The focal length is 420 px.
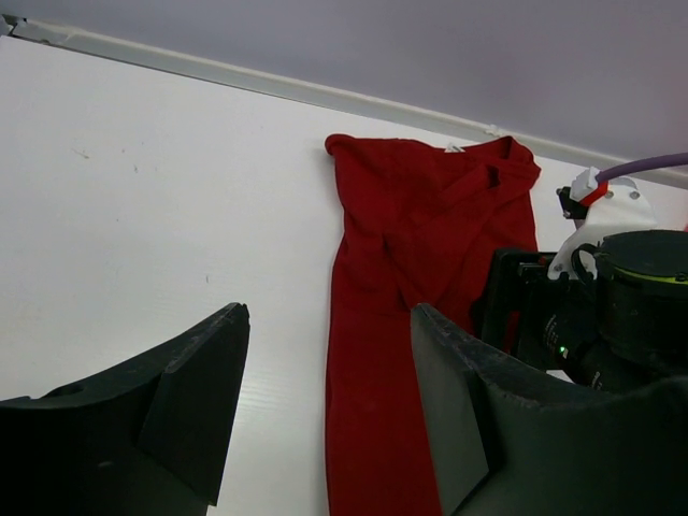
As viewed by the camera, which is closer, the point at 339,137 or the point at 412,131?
the point at 339,137

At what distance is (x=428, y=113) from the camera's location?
1.805ft

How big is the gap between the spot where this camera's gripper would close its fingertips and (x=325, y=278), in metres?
0.28

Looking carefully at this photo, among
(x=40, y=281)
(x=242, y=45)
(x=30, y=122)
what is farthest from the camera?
(x=242, y=45)

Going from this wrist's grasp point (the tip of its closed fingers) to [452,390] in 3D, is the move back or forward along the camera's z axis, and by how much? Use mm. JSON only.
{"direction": "back", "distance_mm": 54}

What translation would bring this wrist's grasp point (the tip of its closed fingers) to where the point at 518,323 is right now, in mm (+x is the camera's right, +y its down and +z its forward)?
(141, 30, 179)

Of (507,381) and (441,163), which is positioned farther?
(441,163)

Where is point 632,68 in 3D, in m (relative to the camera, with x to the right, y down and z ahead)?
(0.315, -0.216, 0.459)

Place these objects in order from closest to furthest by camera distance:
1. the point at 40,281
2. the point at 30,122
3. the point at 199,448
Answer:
the point at 199,448 → the point at 40,281 → the point at 30,122

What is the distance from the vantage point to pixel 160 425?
81mm

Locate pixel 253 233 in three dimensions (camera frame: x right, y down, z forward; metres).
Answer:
(-0.097, -0.031, 0.435)

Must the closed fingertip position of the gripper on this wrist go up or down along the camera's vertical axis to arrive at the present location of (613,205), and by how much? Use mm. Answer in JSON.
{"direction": "up", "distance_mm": 55}

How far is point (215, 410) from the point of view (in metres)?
0.11

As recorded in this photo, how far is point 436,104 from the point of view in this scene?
21.45 inches

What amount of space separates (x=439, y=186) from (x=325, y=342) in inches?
8.57

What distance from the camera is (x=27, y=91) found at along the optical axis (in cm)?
44.7

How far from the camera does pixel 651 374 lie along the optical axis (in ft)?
0.72

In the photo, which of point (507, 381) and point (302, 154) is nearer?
point (507, 381)

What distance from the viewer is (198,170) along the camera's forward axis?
1.479 ft

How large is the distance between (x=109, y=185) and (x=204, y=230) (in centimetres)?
10.8

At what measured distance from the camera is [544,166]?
55.3 cm

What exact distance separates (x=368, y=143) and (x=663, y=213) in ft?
1.38

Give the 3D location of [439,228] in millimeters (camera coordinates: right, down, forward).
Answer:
(100, -39, 459)

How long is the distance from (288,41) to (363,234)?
244 millimetres

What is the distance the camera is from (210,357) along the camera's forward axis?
0.11 meters

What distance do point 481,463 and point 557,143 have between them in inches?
23.81

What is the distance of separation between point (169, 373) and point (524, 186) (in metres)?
0.51
